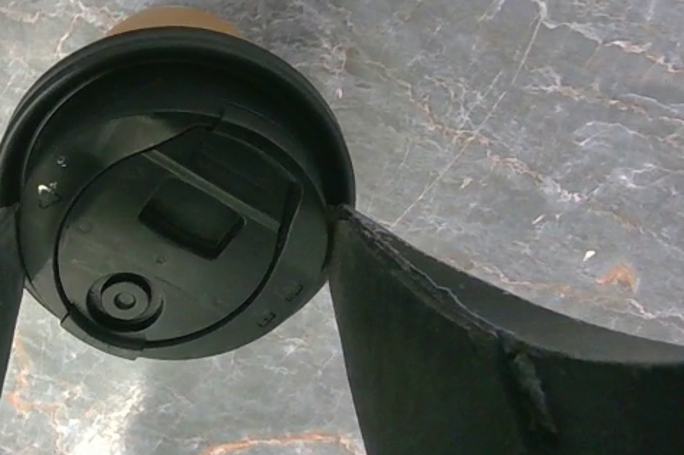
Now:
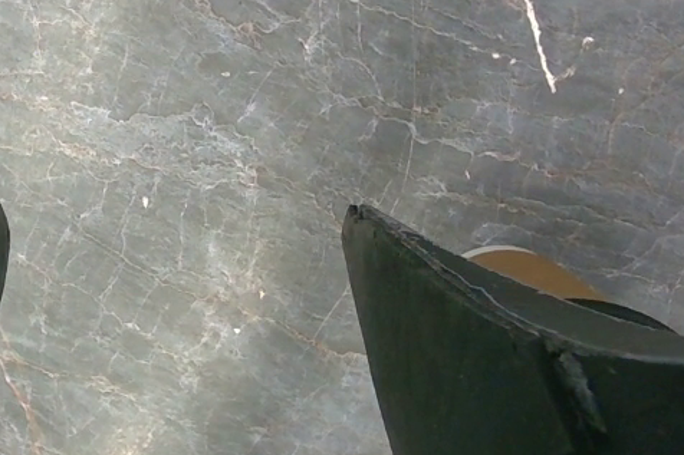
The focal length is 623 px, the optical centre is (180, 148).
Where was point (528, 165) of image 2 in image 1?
[654, 58]
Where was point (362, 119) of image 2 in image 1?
out of view
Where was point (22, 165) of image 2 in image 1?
[20, 36]
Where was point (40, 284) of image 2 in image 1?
hidden
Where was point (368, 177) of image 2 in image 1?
[478, 65]
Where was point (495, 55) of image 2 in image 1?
out of view
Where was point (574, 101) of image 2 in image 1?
out of view
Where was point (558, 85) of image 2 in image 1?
out of view
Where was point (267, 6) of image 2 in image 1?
out of view
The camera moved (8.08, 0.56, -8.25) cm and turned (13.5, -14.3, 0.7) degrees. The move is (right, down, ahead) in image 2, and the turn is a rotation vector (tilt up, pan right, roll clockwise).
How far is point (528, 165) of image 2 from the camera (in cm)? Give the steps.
Same point in image 1: (654, 58)
Lens distortion: small
Corrected for the turn = (654, 58) rotated by (-13.5, 14.3, -0.7) degrees = (957, 194)
Parallax in x = 957 − 528 = 429 px
Pixels from centre = 957 − 180 = 777 px
Depth = (focal length × move right − pixels from centre × move ahead) / parallax = (623 × 8.08 − 777 × (-8.25)) / 429 = (5033.84 − (-6410.25)) / 429 = 11444.09 / 429 = 26.7 cm
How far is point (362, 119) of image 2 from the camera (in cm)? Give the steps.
Same point in image 1: out of view, so can't triangulate
Estimated depth ≈ 27.6 cm
